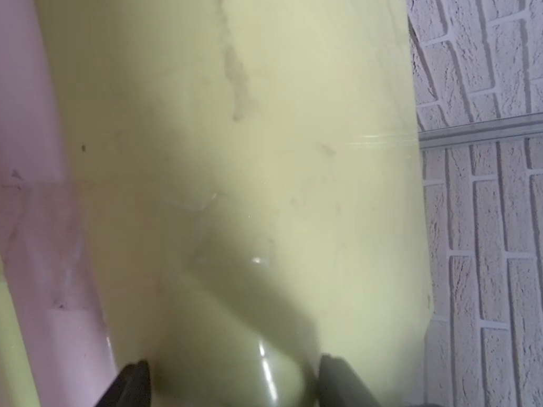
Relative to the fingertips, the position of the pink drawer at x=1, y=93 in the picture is higher.
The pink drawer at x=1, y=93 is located 11.6 centimeters from the end effector's fingertips.
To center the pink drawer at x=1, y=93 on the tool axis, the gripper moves 8.3 centimeters left and 5.4 centimeters up.
